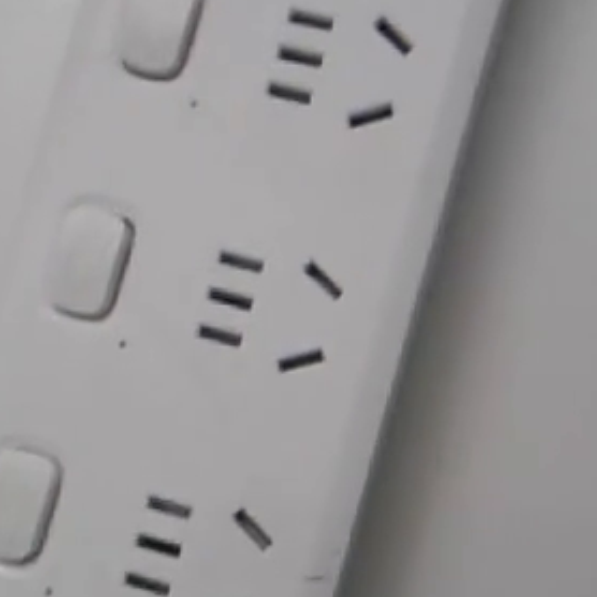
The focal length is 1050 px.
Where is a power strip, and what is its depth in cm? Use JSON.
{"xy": [202, 314], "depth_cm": 17.2}
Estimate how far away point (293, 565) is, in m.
0.166
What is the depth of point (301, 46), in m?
0.175
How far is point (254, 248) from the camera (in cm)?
17.3
